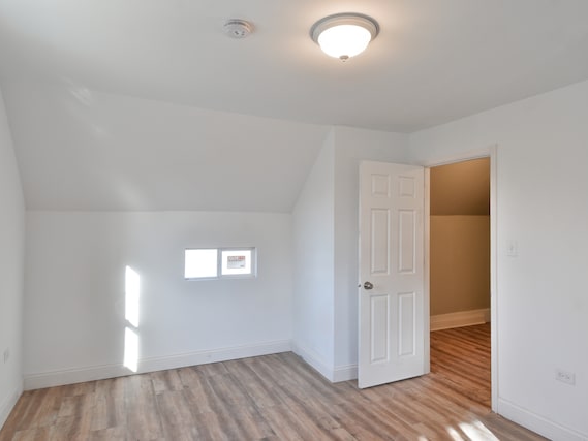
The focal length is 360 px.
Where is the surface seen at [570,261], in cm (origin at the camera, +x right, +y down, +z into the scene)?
(193, 29, 257)

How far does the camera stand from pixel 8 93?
2.60 m

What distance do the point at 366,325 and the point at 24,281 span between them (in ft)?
10.4

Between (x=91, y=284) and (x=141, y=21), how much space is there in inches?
105

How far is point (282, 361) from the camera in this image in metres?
4.06

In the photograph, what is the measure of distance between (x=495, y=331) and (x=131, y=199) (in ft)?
11.6

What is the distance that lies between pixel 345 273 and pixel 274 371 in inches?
50.6

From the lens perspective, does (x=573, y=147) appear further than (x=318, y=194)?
No

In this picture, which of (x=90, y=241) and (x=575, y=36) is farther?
(x=90, y=241)

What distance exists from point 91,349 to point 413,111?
377 cm

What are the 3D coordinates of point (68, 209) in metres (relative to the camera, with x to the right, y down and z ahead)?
(-2.16, -0.11, 3.45)

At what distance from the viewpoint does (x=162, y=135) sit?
3.20 meters

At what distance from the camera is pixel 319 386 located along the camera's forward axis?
345cm

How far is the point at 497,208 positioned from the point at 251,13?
2478mm

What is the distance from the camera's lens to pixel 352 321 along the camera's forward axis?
3.68 m

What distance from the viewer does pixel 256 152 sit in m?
3.65

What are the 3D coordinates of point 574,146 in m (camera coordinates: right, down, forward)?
(1.95, -0.52, 2.56)

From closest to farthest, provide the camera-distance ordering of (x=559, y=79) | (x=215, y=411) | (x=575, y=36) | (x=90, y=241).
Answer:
(x=575, y=36) → (x=559, y=79) → (x=215, y=411) → (x=90, y=241)

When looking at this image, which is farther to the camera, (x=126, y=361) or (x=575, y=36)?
(x=126, y=361)

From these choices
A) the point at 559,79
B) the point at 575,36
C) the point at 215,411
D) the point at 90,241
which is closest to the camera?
the point at 575,36

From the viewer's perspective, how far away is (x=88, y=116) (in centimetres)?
289

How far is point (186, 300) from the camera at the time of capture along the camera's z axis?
3.96m

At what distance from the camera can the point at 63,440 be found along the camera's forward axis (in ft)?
8.27
